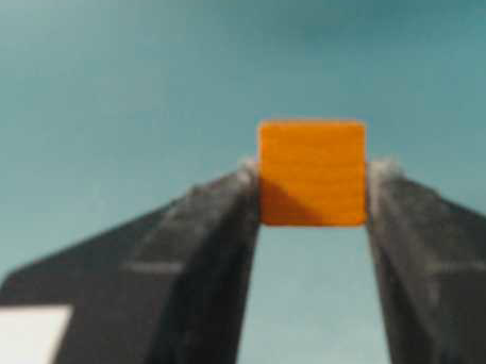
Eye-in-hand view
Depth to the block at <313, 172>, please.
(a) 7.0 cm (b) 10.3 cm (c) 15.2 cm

(c) 15.2 cm

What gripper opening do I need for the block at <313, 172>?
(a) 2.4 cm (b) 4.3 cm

(a) 2.4 cm

